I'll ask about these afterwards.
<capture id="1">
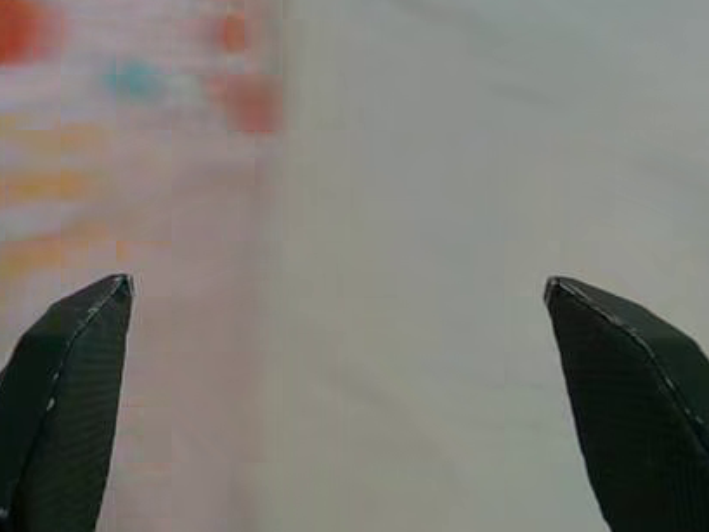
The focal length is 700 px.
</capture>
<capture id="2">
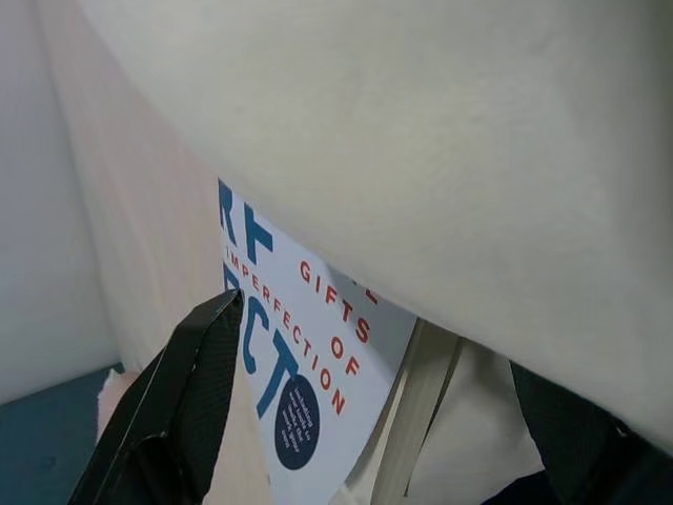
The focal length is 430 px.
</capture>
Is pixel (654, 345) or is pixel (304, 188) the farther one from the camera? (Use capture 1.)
pixel (304, 188)
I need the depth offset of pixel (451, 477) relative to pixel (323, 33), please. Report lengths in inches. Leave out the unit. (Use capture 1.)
-8.6
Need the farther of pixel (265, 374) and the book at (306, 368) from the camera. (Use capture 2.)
pixel (265, 374)
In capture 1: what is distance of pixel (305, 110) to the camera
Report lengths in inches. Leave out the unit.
18.7
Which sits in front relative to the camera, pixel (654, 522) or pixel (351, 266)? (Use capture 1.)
pixel (654, 522)
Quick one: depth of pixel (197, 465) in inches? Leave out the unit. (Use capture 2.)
2.9
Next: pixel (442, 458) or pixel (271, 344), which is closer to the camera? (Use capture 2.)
pixel (442, 458)
